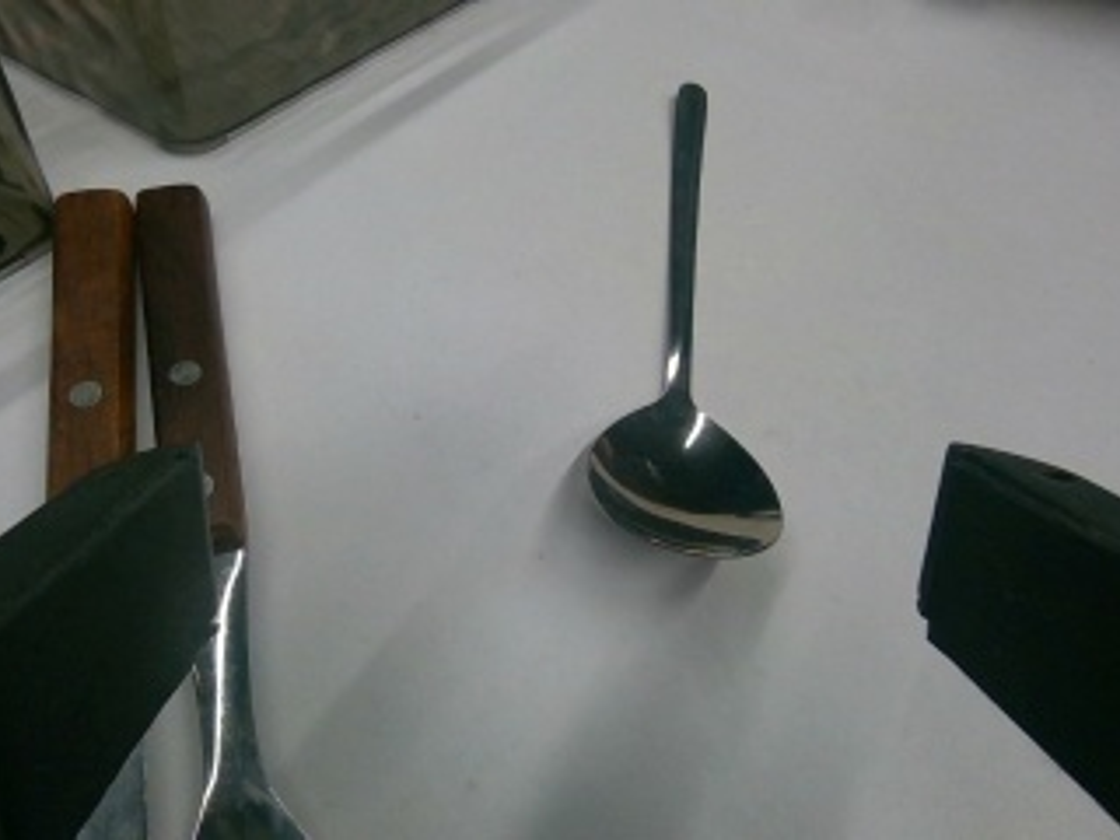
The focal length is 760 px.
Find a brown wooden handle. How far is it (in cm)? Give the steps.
Location: (92, 369)
Edge pixels: (54, 343), (131, 343)
Size in pixels = 131 − 54 = 77 px
Actual size ≈ 1.4 cm
Distance = focal length × actual size / size in pixels = 760 × 1.4 / 77 = 13.8 cm
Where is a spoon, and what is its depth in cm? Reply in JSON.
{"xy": [680, 484], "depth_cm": 14.3}
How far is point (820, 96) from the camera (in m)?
0.267
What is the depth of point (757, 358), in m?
0.184
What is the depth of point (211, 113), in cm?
20.0
